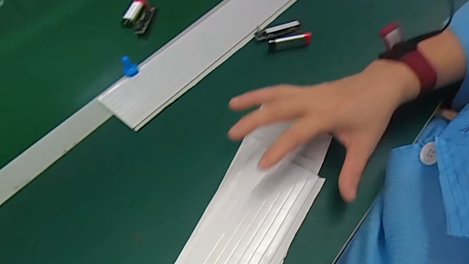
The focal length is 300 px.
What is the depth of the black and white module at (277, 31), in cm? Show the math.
Endpoints: (254, 37), (300, 23)
Physical span: about 6.6 cm
Apparent span = sqrt((300 - 254)^2 + (37 - 23)^2) = 48 px
Depth = focal length * physical span / apparent span = 300 * 6.6 / 48 = 41.2 cm
